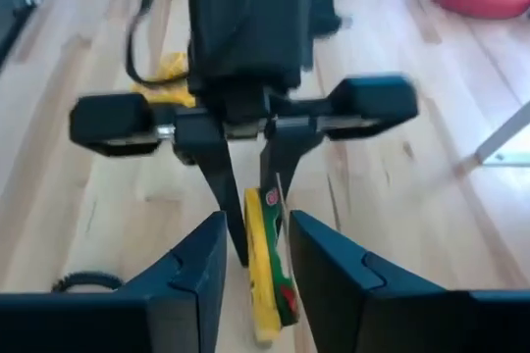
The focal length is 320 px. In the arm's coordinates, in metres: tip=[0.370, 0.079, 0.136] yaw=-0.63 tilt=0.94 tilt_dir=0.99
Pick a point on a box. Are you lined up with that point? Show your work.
Box: pixel (267, 270)
Going straight down, the gripper lands at: (259, 311)
Error right in the image ≈ 0.003 m
Error up in the image ≈ 0.004 m
Image right, in the arm's axes = (cos(yaw), sin(yaw)) = (cos(-0.63), sin(-0.63)) = (0.808, -0.589)
Image up, in the arm's axes = (-sin(yaw), cos(yaw)) = (0.589, 0.808)
Move = error right * image right + error up * image up = 0.003 * (0.808, -0.589) + 0.004 * (0.589, 0.808) = (0.005, 0.001) m
Target = tip + move = (0.370, 0.079) + (0.005, 0.001) = (0.375, 0.080) m
Length of the move = sqrt(0.005^2 + 0.001^2) = 0.005 m
Lined up (within 0.02 m)? 0.005 < 0.02, so yes
